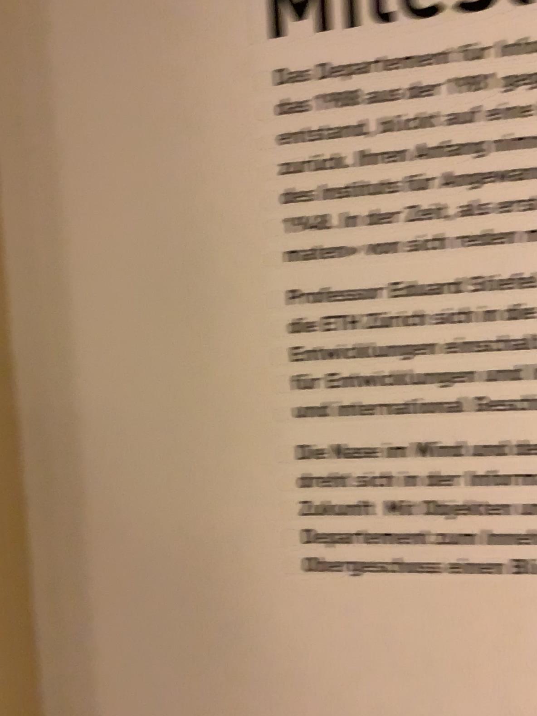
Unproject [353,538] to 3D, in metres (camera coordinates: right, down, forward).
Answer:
(0.10, 0.21, 0.84)

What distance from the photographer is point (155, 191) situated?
846mm

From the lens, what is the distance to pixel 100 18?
842mm

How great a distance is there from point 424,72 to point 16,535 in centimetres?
71

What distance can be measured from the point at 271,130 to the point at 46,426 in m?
0.44

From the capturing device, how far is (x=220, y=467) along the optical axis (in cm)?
86

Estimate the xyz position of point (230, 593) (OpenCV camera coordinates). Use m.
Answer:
(-0.05, 0.28, 0.87)

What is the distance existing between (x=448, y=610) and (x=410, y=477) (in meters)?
0.15

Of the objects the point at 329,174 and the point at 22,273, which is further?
the point at 22,273

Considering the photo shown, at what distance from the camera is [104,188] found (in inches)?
33.7

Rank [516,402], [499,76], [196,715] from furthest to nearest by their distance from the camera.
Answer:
[196,715], [516,402], [499,76]

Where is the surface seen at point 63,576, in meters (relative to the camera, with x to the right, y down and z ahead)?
(-0.25, 0.27, 0.90)

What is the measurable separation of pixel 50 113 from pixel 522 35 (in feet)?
1.76

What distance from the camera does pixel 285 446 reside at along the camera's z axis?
84 centimetres

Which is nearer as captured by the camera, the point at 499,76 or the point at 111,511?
the point at 499,76

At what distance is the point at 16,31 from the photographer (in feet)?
2.82

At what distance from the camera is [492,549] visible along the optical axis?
0.81 m

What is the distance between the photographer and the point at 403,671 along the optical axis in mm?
836

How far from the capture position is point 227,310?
842 mm

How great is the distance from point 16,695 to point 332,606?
1.29ft

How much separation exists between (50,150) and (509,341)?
623 millimetres

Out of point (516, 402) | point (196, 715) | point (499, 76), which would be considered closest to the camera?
point (499, 76)

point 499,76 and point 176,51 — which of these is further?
point 176,51
